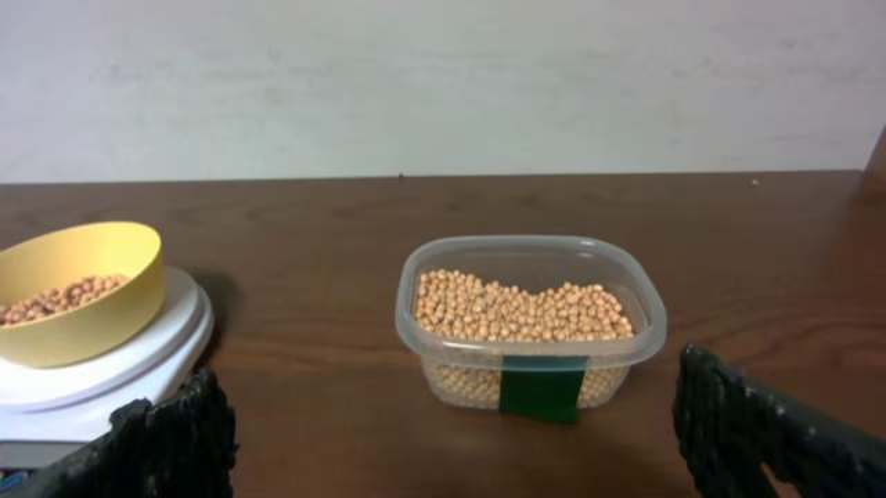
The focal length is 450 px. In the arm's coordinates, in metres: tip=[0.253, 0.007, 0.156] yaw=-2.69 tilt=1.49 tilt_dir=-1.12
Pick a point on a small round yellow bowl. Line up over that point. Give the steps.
Small round yellow bowl: at (97, 249)
Spot straight below the gripper: below the picture
Gap right in the picture ≈ -0.262 m
Gap up in the picture ≈ 0.227 m
Picture right, in the arm's axes = (cos(yaw), sin(yaw)) = (cos(-2.69), sin(-2.69)) = (-0.900, -0.436)
Picture up, in the arm's axes = (-sin(yaw), cos(yaw)) = (0.436, -0.900)
Move = gap right × picture right + gap up × picture up = -0.262 × (-0.900, -0.436) + 0.227 × (0.436, -0.900) = (0.335, -0.090) m
New position = tip + move = (0.253, 0.007) + (0.335, -0.090) = (0.588, -0.083) m
Distance to move = √(0.335² + (-0.090)²) = 0.347 m
Lined up before the move (within 0.02 m)? 0.347 ≥ 0.02, so no
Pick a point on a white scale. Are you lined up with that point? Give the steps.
White scale: at (60, 401)
Spot straight below the gripper: below the picture
Gap right in the picture ≈ -0.233 m
Gap up in the picture ≈ 0.123 m
Picture right, in the arm's axes = (cos(yaw), sin(yaw)) = (cos(-2.69), sin(-2.69)) = (-0.900, -0.436)
Picture up, in the arm's axes = (-sin(yaw), cos(yaw)) = (0.436, -0.900)
Move = gap right × picture right + gap up × picture up = -0.233 × (-0.900, -0.436) + 0.123 × (0.436, -0.900) = (0.263, -0.009) m
New position = tip + move = (0.253, 0.007) + (0.263, -0.009) = (0.516, -0.002) m
Distance to move = √(0.263² + (-0.009)²) = 0.263 m
Lined up (within 0.02 m)? 0.263 ≥ 0.02, so no
